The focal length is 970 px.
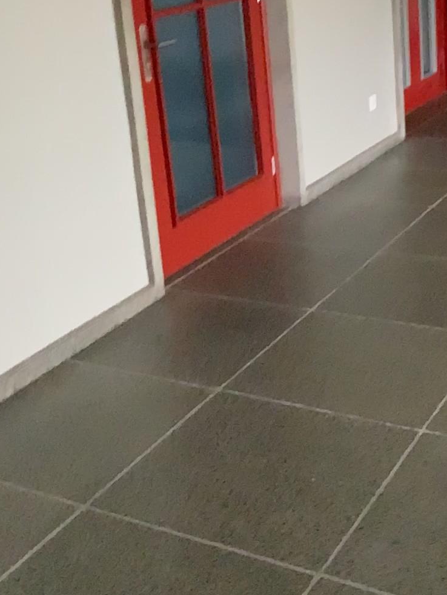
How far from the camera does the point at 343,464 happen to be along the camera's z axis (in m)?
2.68

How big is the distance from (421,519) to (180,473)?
0.67 meters

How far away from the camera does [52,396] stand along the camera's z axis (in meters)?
3.20

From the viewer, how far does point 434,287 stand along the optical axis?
12.2ft

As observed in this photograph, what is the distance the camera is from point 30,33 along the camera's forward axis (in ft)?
10.4

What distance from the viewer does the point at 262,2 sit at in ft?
14.9

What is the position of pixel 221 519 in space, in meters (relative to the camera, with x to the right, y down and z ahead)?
(0.00, 0.55, 2.50)

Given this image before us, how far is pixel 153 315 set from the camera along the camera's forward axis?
3.74 m

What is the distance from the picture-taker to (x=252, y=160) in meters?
4.70

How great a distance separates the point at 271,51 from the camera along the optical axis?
462 centimetres

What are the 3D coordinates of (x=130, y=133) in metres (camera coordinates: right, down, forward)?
(-0.36, -0.63, 3.71)

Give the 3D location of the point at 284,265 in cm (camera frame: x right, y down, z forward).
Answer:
(26, -14, 410)

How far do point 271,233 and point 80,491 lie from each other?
2112mm

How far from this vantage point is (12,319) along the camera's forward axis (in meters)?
3.29
